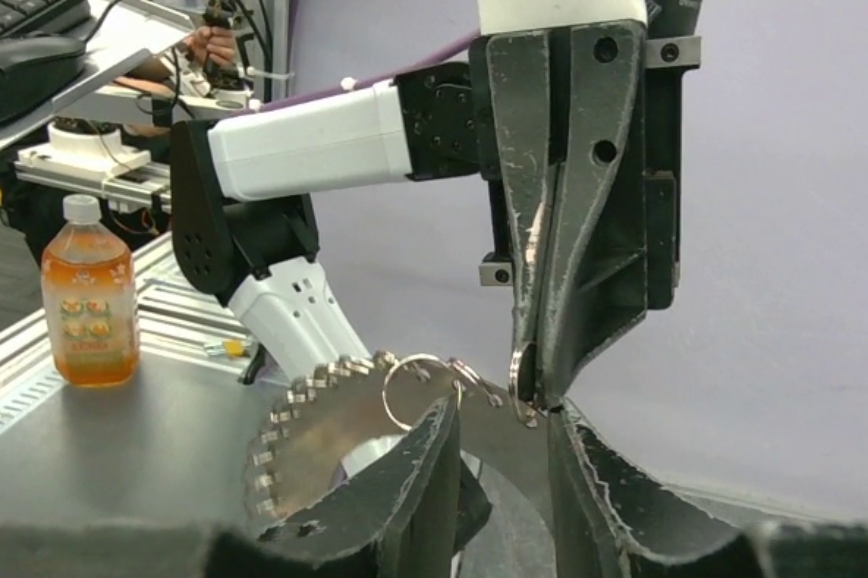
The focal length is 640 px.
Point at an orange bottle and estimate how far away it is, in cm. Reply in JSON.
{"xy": [87, 258], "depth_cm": 62.9}
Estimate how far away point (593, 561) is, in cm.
7.2
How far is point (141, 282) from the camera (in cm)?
89.3
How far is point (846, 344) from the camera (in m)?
0.729
